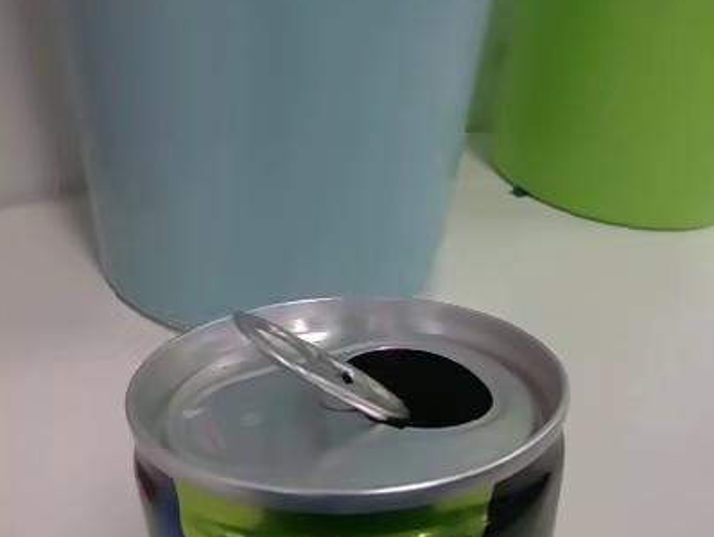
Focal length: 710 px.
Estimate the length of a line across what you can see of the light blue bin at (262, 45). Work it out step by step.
Actual size ≈ 13.4 cm
Opposite edges: (70, 56), (476, 56)
Apparent size = 476 - 70 = 406 px
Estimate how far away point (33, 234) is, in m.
0.316
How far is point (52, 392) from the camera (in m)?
0.240
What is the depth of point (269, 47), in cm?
19.8
